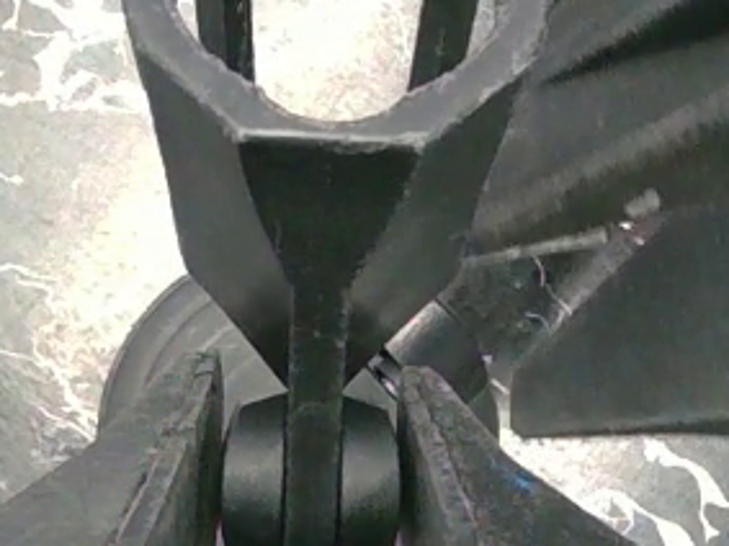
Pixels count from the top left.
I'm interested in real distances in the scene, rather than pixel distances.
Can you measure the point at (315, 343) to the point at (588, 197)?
1.9 inches
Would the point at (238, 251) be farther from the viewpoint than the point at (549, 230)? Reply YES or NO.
NO
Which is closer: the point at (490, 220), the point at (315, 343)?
the point at (315, 343)
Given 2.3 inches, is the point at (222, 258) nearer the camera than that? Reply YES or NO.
NO
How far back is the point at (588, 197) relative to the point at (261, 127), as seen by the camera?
2.1 inches
